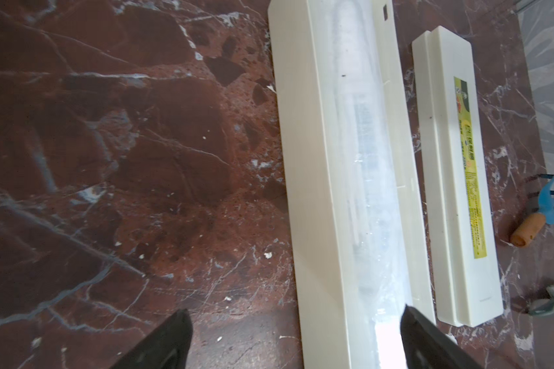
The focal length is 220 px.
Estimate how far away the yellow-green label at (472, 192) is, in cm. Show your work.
True size ≈ 21.3 cm
Opposite edges: (460, 79), (480, 257)
Size in the image = √((480 − 460)² + (257 − 79)²) = 179 px
Depth = focal length × true size ÷ size in the image = 220 × 21.3 ÷ 179 = 26.2 cm
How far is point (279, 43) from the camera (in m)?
0.190
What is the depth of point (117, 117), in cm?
14.7
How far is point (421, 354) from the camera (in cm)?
8.0
